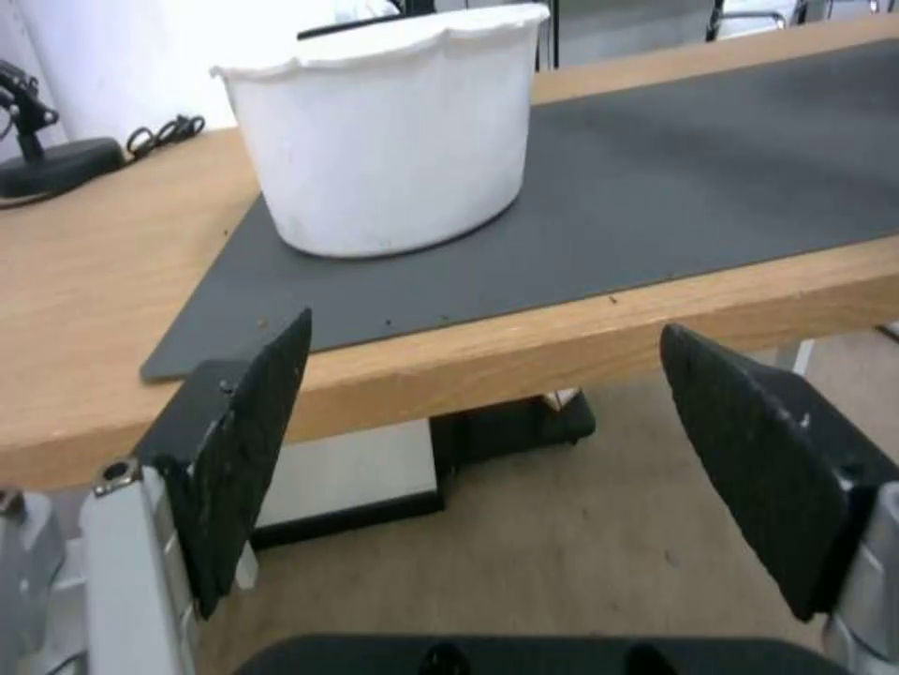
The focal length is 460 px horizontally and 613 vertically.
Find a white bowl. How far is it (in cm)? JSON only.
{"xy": [385, 129], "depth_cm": 23.9}
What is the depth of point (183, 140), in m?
0.727
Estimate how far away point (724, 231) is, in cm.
25.5
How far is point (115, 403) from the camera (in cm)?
21.1
